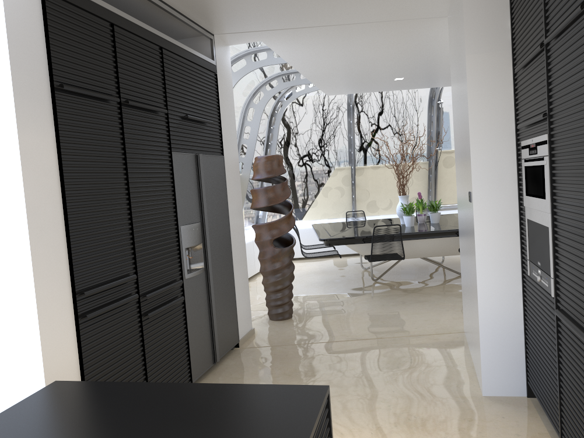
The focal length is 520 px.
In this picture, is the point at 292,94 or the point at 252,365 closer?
the point at 252,365

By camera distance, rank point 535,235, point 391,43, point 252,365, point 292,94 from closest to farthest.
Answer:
1. point 535,235
2. point 252,365
3. point 391,43
4. point 292,94

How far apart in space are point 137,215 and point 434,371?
247 centimetres

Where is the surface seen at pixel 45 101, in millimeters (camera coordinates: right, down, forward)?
(-1212, -580, 2542)

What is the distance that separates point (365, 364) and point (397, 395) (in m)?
0.66

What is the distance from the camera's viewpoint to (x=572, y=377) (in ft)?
7.86

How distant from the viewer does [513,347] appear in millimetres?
3389

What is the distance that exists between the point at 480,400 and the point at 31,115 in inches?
123

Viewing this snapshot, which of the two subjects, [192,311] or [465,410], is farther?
[192,311]

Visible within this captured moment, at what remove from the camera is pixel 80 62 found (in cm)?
281

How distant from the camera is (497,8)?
128 inches

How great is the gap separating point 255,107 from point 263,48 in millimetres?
1803

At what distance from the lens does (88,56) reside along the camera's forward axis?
2883 millimetres

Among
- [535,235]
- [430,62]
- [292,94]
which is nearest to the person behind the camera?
[535,235]

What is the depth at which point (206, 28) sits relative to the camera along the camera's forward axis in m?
4.51

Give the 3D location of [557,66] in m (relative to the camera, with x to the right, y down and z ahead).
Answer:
(1.20, -0.69, 2.35)

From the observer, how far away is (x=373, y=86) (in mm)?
8022

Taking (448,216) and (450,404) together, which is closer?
(450,404)

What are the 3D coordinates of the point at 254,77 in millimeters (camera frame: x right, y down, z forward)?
(-570, -2132, 7779)

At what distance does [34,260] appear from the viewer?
2.41 m

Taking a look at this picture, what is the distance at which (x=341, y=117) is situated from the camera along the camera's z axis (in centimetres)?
986

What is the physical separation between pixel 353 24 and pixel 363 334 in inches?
114

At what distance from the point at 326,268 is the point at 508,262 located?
564 cm
